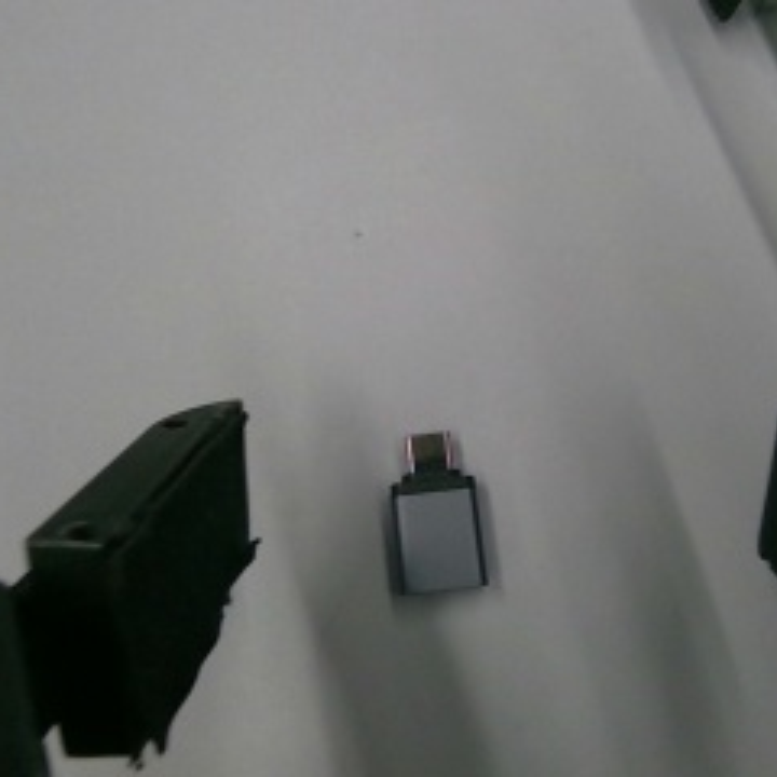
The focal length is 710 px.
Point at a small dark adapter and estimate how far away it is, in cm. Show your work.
Pixel: (435, 532)
Edges: (423, 434), (443, 591)
Size in pixels = sqrt((443 - 423)^2 + (591 - 434)^2) = 158 px
Actual size: about 2.6 cm
Depth = focal length * actual size / size in pixels = 710 * 2.6 / 158 = 11.7 cm
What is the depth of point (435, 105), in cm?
14.4
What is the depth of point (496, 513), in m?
0.122
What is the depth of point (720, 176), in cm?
13.8
